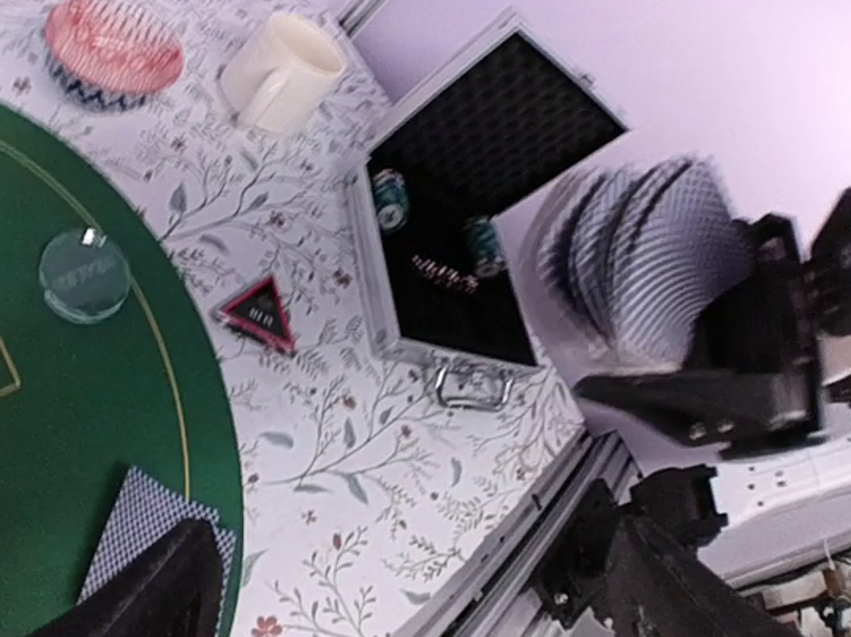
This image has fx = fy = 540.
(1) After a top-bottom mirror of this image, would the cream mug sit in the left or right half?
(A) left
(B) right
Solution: (A)
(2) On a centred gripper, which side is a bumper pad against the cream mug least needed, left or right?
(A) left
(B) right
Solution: (B)
